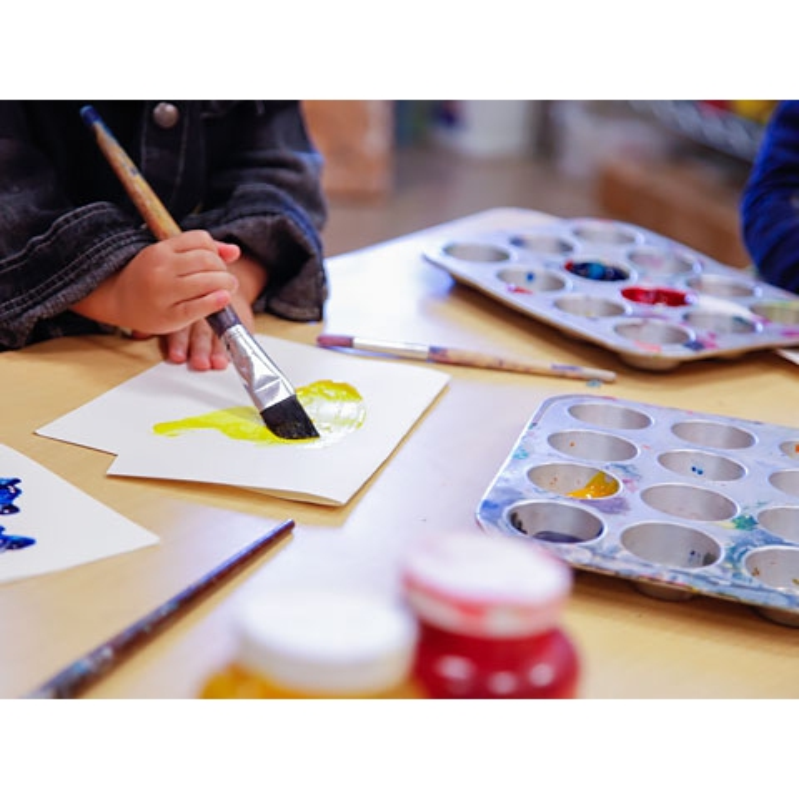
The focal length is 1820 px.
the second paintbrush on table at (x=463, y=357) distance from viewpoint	1.39 metres
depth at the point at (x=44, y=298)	1.37 metres
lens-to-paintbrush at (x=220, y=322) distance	1.31 metres
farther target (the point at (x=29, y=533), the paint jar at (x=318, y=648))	The point at (x=29, y=533)
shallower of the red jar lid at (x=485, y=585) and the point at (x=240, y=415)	The red jar lid at (x=485, y=585)
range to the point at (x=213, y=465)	1.19 metres
